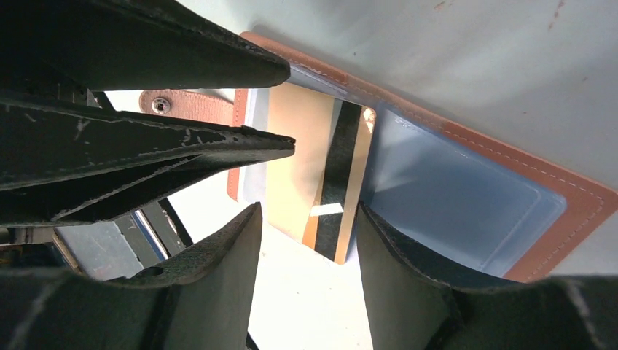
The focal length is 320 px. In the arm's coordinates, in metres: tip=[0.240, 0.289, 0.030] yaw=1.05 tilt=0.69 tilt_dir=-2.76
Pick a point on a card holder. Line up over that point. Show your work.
Card holder: pixel (503, 211)
Where the gripper would land: (319, 201)
Offset right in the image ≈ 0.077 m
Offset up in the image ≈ 0.016 m (measured in the arm's xy plane; from this camera angle, the point appears below the landing spot)
Image right, in the arm's axes = (cos(yaw), sin(yaw)) = (cos(1.05), sin(1.05)) = (0.498, 0.867)
Image up, in the arm's axes = (-sin(yaw), cos(yaw)) = (-0.867, 0.498)
Move = offset right × image right + offset up × image up = 0.077 × (0.498, 0.867) + 0.016 × (-0.867, 0.498) = (0.024, 0.075) m
Target = tip + move = (0.240, 0.289) + (0.024, 0.075) = (0.264, 0.364) m
Distance to move = √(0.024² + 0.075²) = 0.079 m
Lined up before the move (within 0.02 m)? 0.079 ≥ 0.02, so no
